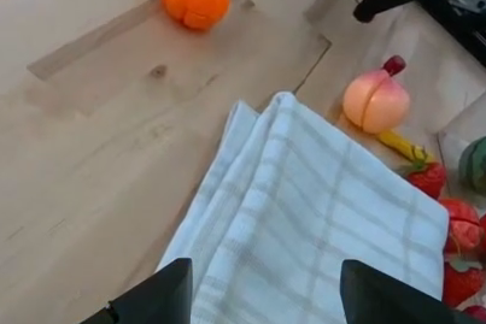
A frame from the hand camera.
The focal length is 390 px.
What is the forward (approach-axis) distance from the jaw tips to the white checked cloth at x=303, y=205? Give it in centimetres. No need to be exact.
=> 12 centimetres.
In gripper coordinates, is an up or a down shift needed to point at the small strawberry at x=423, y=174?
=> Down.
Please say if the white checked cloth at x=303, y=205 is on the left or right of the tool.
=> Right.
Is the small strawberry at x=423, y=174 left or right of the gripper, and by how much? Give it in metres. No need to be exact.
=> 0.15 metres right.
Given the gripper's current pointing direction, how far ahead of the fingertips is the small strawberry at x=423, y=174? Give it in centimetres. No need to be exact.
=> 23 centimetres.
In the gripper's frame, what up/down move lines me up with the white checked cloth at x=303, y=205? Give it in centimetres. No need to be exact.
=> 2 centimetres down.
